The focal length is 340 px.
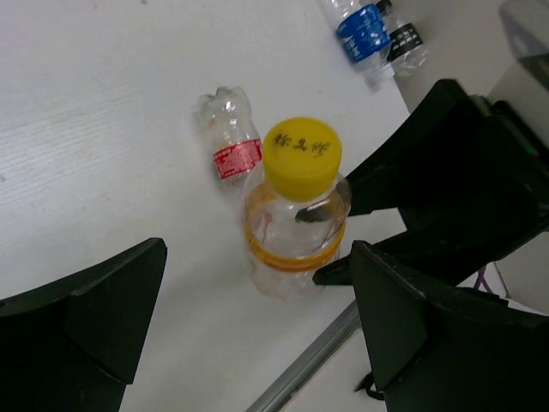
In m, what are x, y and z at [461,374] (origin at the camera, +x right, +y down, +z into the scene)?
(0.037, 0.032, 0.064)

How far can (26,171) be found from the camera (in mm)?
312

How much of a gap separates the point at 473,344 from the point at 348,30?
57.9 cm

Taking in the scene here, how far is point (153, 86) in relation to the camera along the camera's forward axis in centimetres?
38.4

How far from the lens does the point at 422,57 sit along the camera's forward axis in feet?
1.967

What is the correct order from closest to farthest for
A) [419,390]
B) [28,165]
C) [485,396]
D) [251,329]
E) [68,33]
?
1. [485,396]
2. [419,390]
3. [28,165]
4. [68,33]
5. [251,329]

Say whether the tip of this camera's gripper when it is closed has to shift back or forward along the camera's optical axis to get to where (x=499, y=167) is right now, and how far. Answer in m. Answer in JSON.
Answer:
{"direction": "forward", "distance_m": 0.025}

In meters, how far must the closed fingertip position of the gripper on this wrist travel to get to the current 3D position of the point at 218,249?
0.262

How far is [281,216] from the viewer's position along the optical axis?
157 millimetres

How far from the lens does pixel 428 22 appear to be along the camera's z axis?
1.937 ft

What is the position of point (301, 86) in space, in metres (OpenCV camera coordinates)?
(0.050, -0.183, 0.501)

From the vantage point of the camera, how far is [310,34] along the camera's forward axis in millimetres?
521

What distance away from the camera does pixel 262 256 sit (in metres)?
0.183

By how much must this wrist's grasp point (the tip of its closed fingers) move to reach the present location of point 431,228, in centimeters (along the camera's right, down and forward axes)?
(9.6, -0.6, 3.6)

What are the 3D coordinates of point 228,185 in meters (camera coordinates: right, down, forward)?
(-0.046, -0.028, 0.397)

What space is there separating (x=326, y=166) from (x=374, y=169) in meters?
0.103

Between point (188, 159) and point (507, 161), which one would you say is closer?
point (507, 161)

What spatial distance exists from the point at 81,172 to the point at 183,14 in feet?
0.768

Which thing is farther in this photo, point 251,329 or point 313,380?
point 313,380

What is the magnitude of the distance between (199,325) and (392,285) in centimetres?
32.5

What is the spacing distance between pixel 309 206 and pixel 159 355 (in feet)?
0.951

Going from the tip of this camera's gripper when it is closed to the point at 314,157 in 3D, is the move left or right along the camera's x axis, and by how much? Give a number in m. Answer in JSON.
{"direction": "right", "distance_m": 0.023}

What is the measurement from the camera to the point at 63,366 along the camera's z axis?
3.12 inches

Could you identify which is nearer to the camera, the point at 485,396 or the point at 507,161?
the point at 485,396

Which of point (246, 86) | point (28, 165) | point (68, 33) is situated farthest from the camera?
point (246, 86)

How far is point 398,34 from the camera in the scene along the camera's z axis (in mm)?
589

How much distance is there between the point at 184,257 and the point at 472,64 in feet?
1.883
